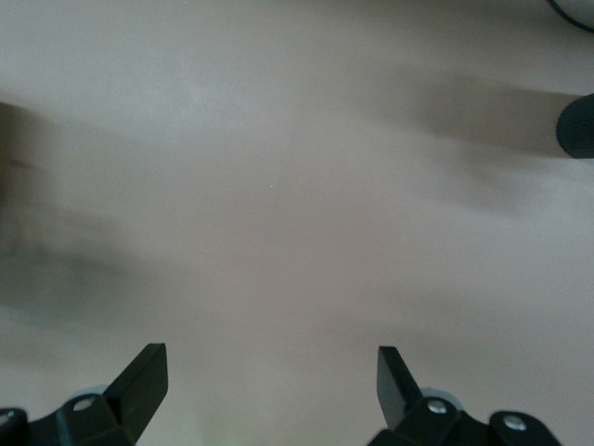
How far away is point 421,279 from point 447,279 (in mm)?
43

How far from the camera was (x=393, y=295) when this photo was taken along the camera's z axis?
0.606 m

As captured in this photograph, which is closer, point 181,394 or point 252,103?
point 252,103

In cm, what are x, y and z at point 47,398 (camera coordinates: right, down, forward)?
(-48.0, 33.1, 68.0)

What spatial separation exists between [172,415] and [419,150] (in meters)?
0.648

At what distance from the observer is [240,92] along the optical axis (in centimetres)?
57.8

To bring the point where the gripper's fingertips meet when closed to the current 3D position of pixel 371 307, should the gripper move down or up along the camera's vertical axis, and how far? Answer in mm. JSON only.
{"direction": "down", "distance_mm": 81}

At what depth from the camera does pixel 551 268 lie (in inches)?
22.92

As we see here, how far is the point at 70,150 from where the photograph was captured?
2.001 feet

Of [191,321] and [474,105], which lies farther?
[191,321]

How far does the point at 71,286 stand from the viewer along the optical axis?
645 mm

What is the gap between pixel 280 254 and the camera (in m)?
0.610

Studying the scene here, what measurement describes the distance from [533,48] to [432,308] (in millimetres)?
433

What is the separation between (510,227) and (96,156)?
0.701 meters

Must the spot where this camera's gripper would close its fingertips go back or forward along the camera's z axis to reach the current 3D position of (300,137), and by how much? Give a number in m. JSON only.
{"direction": "forward", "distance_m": 0.417}

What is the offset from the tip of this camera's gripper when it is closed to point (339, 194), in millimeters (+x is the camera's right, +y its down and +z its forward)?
(76, -108, 426)

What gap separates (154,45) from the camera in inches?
22.70

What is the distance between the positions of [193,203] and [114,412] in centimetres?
51.8

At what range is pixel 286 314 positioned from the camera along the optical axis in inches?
24.56

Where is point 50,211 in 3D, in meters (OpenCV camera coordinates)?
(-0.439, -0.023, 0.627)

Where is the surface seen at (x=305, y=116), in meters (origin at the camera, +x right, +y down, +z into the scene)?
(0.010, -0.173, 0.576)

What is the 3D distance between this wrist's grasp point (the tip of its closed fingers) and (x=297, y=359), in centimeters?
50.2

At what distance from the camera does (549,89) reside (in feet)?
1.792

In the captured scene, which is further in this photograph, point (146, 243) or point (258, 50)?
point (146, 243)

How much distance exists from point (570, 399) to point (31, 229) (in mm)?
986
